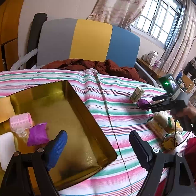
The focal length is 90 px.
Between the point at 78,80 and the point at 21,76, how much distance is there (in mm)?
314

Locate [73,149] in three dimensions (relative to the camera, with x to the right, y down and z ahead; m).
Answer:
(-0.059, 0.120, 0.190)

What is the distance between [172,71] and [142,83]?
1.297m

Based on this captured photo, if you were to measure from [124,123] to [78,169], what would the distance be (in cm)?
19.6

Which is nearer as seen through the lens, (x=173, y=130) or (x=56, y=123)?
(x=56, y=123)

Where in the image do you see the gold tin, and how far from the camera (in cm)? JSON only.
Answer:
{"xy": [76, 96], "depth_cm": 25.8}

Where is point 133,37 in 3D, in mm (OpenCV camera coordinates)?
(407, -715, 864)

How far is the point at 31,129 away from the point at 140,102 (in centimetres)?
40.0

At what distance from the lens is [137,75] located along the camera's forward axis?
0.571 m

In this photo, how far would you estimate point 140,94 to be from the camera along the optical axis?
358 mm

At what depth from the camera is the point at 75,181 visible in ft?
0.410

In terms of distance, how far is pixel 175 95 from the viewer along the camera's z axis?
0.654 ft

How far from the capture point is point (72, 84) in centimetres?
37.1

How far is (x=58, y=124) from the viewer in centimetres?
22.7

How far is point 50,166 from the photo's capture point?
2.26 inches

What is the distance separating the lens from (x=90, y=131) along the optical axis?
23.4 cm

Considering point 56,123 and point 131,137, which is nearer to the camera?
point 131,137

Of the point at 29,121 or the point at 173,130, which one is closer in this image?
the point at 29,121
